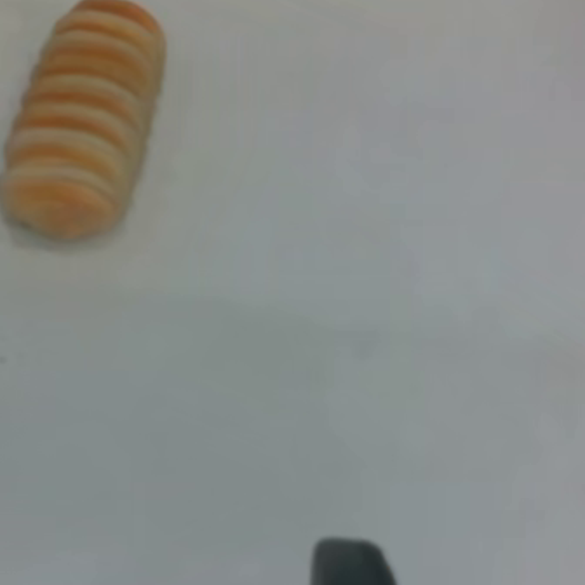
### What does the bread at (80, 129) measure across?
6.2 centimetres

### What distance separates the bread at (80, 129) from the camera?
49.4 centimetres

